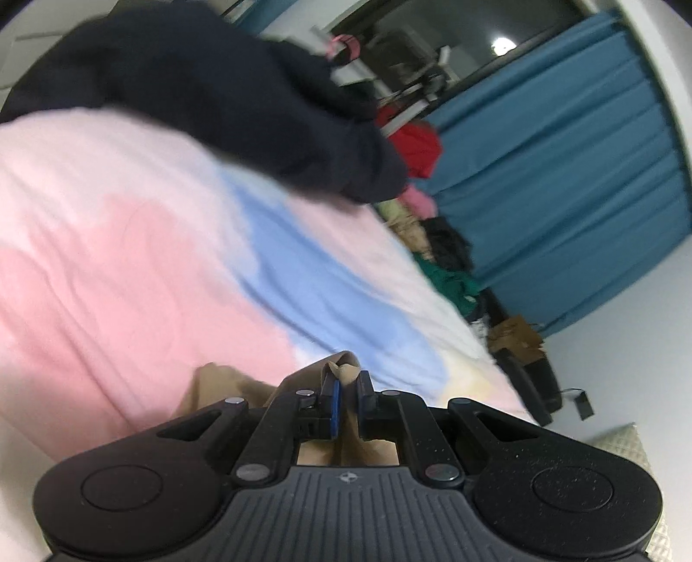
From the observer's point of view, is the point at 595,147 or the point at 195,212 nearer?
the point at 195,212

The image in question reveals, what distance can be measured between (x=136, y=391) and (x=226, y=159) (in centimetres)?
30.3

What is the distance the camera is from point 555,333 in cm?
196.8

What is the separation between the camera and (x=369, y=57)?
1626mm

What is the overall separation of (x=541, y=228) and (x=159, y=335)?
6.481 ft

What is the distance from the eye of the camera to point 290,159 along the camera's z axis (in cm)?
41.3

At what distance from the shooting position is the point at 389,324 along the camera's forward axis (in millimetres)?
430

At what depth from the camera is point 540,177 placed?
1.49 m

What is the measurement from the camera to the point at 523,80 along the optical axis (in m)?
1.26

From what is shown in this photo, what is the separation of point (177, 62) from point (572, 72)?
6.510 ft

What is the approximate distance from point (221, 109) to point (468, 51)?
6.585 feet

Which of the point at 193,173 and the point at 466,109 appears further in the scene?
the point at 466,109

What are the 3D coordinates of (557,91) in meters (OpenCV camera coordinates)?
(1.163, -1.150, 1.216)

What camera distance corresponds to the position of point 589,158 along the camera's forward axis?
1.34 meters

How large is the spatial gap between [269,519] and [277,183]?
0.44 m

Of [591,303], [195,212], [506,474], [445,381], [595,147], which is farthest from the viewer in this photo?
[591,303]

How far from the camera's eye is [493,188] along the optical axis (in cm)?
158.6

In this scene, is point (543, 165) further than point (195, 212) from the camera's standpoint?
Yes

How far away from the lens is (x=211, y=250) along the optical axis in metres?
0.27

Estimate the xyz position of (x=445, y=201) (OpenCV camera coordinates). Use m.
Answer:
(0.536, -0.533, 1.666)

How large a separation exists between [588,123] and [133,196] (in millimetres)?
2084

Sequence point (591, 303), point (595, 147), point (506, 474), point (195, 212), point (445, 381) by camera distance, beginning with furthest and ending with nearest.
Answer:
point (591, 303)
point (595, 147)
point (445, 381)
point (195, 212)
point (506, 474)

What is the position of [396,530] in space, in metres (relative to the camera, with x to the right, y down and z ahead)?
(0.008, 0.039, 0.043)
